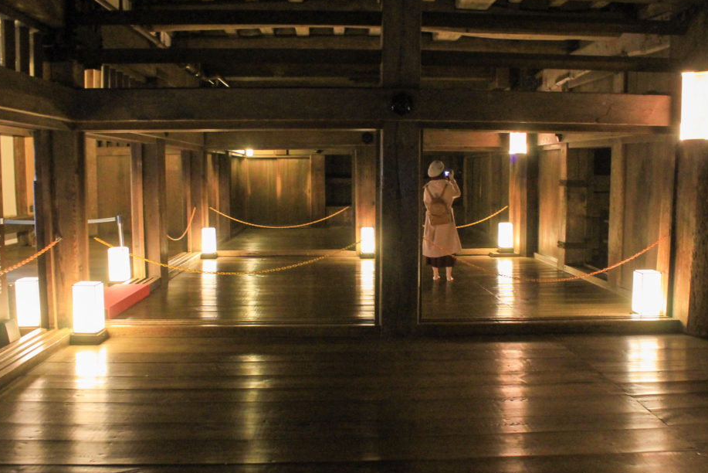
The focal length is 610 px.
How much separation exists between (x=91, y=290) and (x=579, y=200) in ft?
23.6

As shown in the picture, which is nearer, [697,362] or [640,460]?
[640,460]

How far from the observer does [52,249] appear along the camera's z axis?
598cm

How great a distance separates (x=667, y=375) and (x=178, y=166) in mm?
12377

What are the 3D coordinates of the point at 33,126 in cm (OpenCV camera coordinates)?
(-287, -98, 550)

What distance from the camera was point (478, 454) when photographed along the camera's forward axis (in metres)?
3.58

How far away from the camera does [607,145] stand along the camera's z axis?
8.31m

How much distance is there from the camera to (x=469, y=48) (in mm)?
9228

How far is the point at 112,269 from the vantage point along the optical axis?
8.09 meters

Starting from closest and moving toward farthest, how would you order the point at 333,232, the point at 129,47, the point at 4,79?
1. the point at 4,79
2. the point at 129,47
3. the point at 333,232

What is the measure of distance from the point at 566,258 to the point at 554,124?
4055 mm

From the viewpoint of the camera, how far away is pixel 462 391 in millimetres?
4612

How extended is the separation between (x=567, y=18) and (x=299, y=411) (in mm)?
4870

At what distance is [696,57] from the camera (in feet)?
19.7

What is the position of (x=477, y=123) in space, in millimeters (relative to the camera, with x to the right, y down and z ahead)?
(1230, -1126, 6083)

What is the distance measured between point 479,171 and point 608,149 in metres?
4.65

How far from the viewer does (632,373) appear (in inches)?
197

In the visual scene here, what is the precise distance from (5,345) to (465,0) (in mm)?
5879

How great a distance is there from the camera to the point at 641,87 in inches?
285

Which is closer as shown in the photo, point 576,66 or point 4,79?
point 4,79

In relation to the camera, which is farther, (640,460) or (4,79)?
(4,79)

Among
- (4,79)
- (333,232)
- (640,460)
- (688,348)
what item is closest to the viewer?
(640,460)

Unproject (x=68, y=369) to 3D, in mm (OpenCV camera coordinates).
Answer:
(-2429, 1126, 5190)
